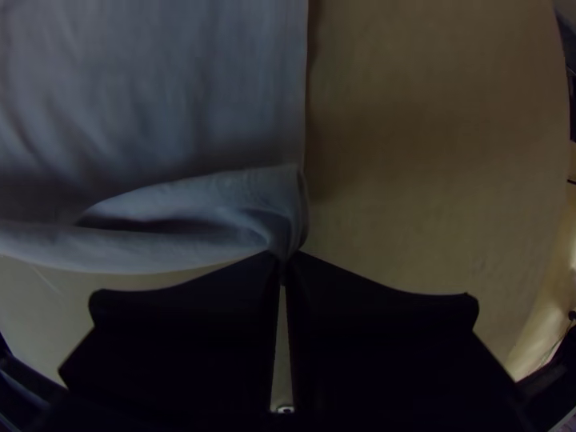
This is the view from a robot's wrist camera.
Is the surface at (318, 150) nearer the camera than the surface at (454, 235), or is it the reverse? the surface at (318, 150)
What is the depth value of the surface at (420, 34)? 5.5 inches
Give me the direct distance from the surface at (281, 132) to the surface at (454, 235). 5.8 inches
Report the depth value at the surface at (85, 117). 4.8 inches
